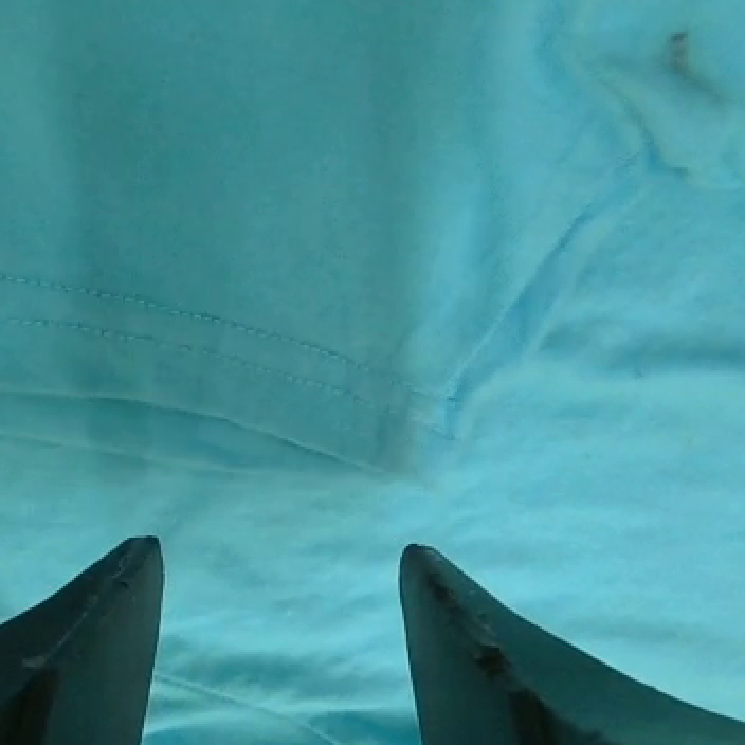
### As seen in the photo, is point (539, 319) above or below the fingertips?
above

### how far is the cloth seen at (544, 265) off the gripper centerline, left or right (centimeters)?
5.0 cm to the right

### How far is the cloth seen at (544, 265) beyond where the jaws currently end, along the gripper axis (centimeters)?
approx. 4.8 cm

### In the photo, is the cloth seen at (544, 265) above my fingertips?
yes

